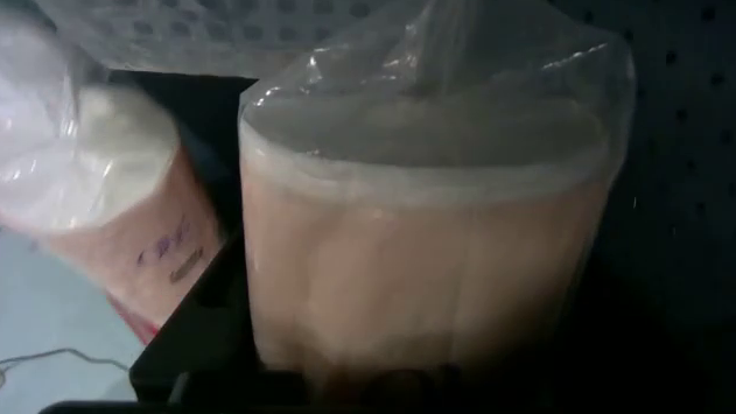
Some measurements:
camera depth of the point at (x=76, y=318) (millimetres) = 1206
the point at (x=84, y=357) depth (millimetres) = 1172
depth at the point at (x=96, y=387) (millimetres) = 1145
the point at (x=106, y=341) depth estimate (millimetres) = 1189
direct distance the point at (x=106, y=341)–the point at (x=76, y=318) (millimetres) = 125
